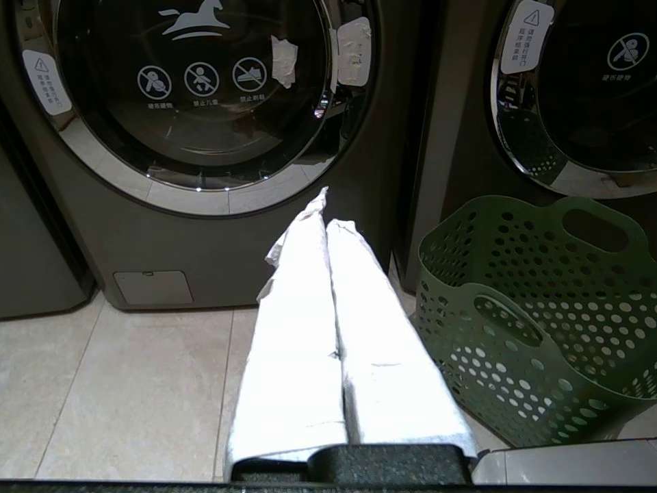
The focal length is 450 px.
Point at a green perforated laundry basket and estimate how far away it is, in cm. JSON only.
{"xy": [557, 315], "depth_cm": 85.4}
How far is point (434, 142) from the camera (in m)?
0.797
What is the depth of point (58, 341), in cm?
106.3
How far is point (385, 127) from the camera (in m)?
0.777
